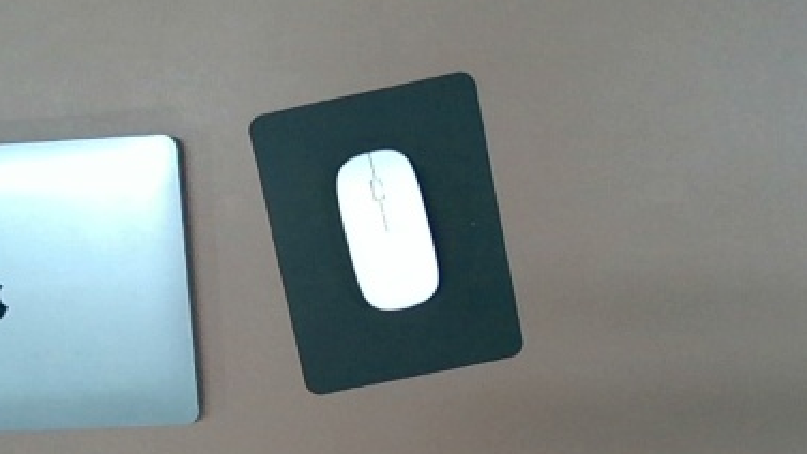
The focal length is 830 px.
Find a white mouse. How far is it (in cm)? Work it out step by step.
Position in the image: (384, 215)
Edge pixels: (367, 152), (406, 308)
Apparent size = sqrt((406 - 367)**2 + (308 - 152)**2) = 161 px
Actual size ~ 11.4 cm
Depth = focal length * actual size / apparent size = 830 * 11.4 / 161 = 58.8 cm
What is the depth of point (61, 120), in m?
0.597
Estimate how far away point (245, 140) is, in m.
0.596
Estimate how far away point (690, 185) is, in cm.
59.5
